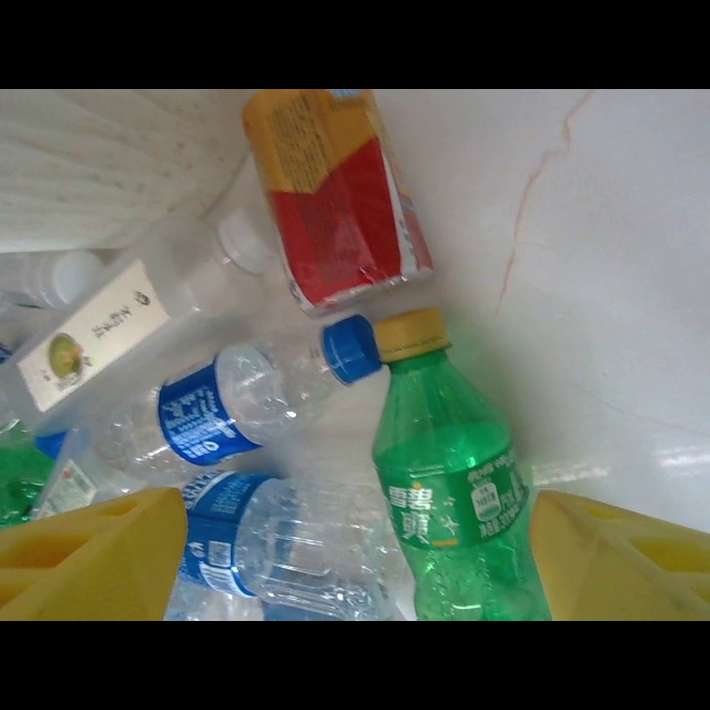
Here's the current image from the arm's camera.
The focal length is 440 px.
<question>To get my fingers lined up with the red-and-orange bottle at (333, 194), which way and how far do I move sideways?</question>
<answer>Left: 0.4 in.</answer>
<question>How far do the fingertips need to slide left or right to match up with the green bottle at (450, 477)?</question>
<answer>Right: 1.4 in.</answer>
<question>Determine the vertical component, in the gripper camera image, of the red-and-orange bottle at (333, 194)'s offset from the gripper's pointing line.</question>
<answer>Up: 2.1 in.</answer>
